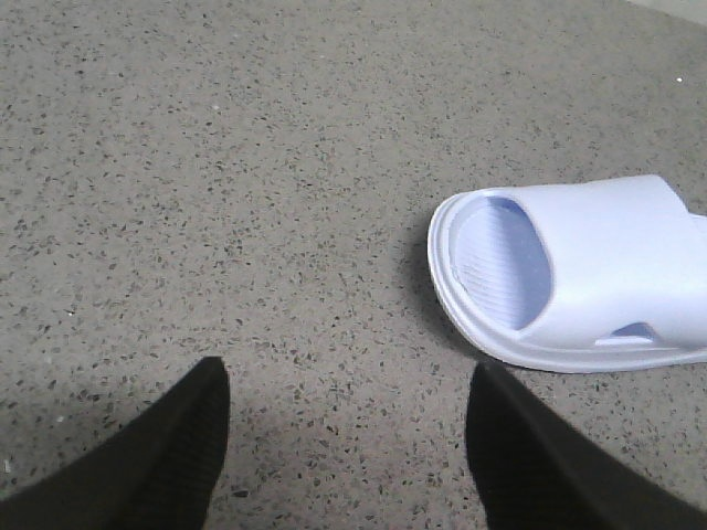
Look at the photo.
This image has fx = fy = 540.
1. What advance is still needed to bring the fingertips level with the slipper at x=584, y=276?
about 0.114 metres
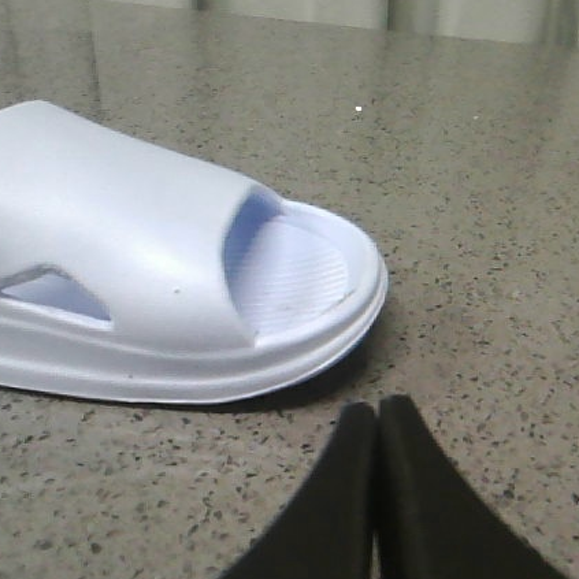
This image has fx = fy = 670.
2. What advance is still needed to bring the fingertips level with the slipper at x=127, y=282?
about 0.068 metres
